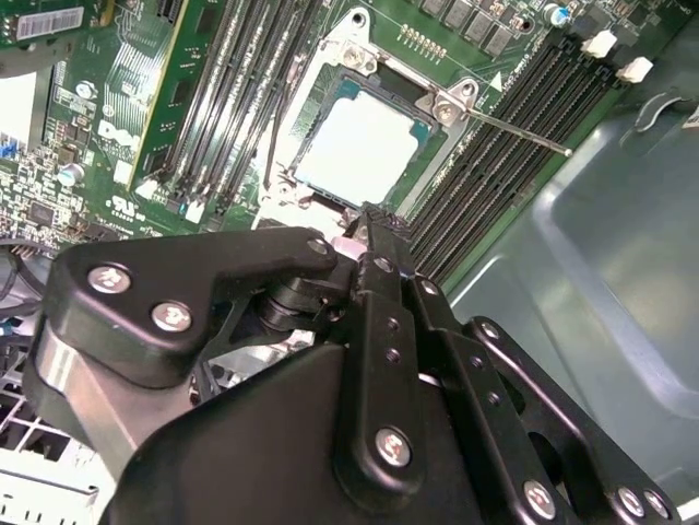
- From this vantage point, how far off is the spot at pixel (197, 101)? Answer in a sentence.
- I'd say 19.1 cm.
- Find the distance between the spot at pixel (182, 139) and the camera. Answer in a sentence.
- It's about 20.0 cm away.
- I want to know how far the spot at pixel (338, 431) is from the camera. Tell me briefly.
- About 6.7 cm from the camera.
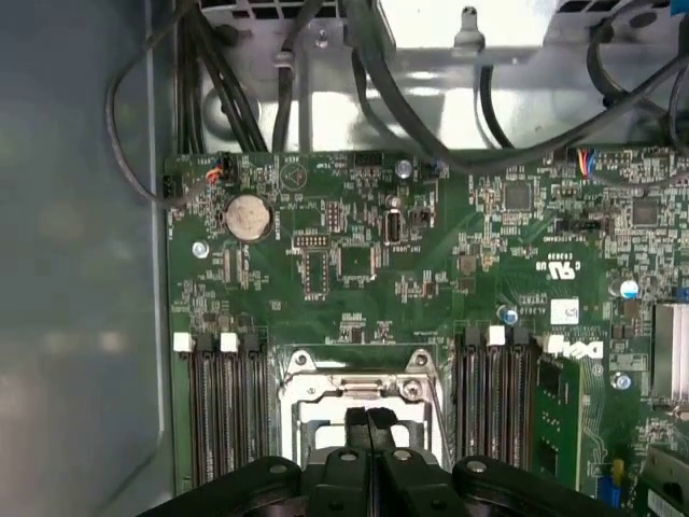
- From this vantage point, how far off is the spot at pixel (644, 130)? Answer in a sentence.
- I'd say 20.3 cm.
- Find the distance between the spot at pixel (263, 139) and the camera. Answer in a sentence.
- It's about 20.9 cm away.
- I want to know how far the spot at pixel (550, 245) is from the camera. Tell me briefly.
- About 19.5 cm from the camera.
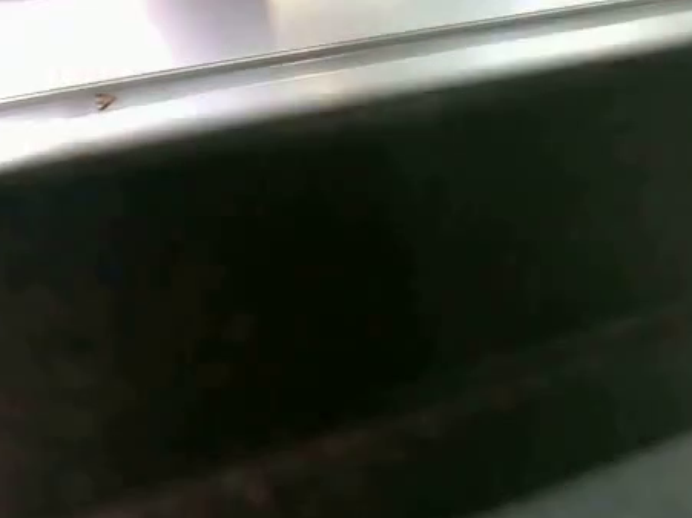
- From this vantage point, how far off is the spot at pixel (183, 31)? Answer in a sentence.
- I'd say 19.1 cm.
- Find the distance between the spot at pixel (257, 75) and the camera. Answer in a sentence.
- It's about 19.9 cm away.
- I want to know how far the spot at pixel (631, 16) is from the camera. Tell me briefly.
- About 24.6 cm from the camera.
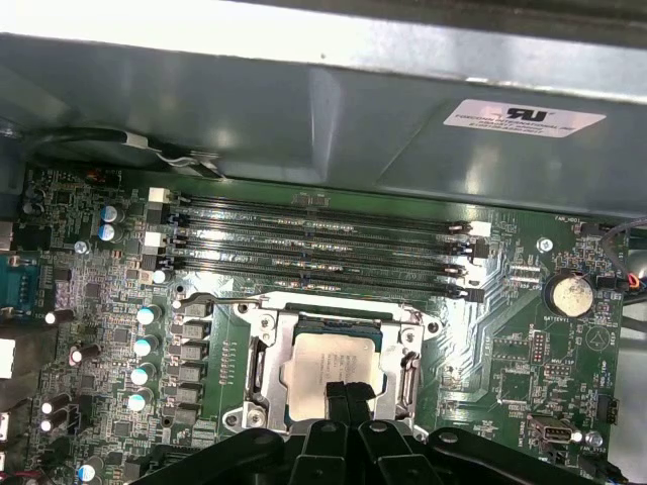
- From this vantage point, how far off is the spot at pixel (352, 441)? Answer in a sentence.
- I'd say 11.7 cm.
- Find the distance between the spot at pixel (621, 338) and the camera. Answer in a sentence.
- It's about 21.6 cm away.
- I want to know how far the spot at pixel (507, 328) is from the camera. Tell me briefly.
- About 20.0 cm from the camera.
